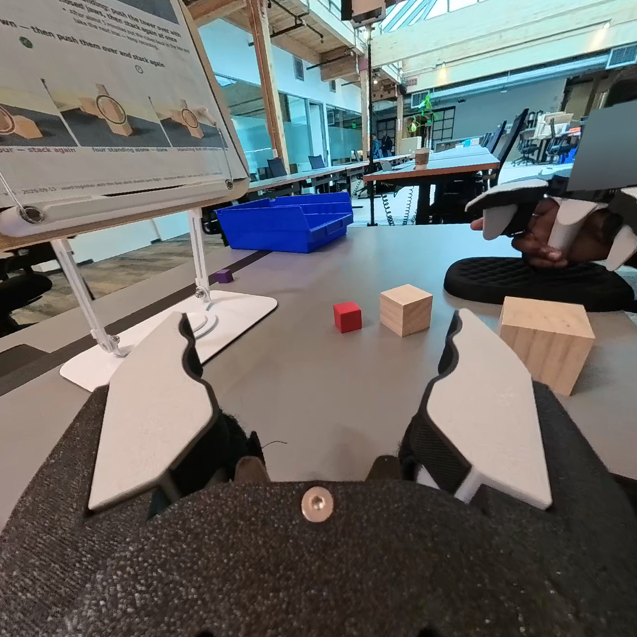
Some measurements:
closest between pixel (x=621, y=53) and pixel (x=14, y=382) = pixel (x=14, y=382)
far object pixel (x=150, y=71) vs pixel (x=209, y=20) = pixel (x=209, y=20)
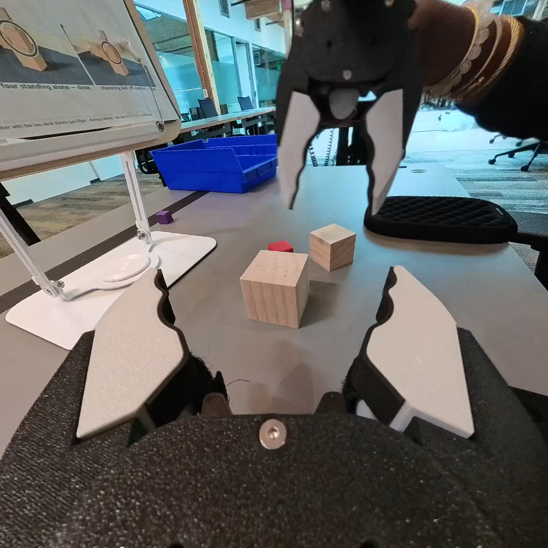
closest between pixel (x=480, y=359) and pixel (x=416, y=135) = pixel (x=480, y=359)
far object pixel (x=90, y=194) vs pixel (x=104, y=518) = pixel (x=90, y=194)
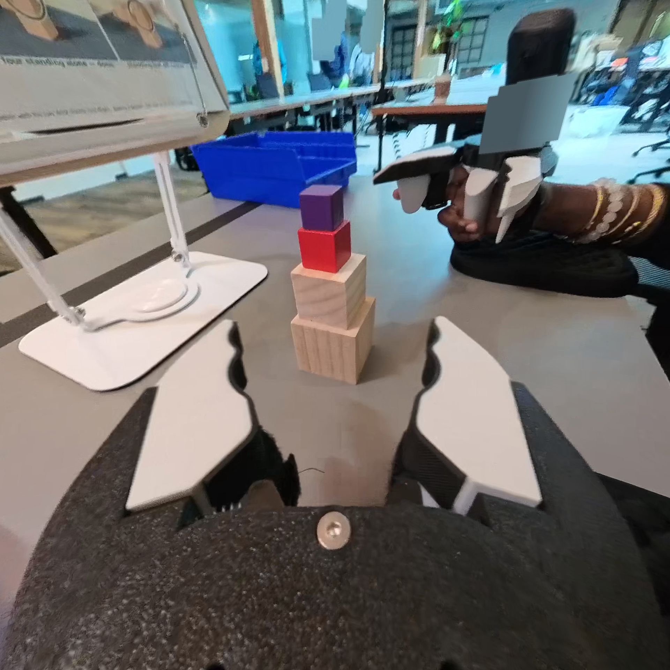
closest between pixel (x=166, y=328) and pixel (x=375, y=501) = pixel (x=375, y=501)
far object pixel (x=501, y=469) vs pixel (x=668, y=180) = pixel (x=668, y=180)
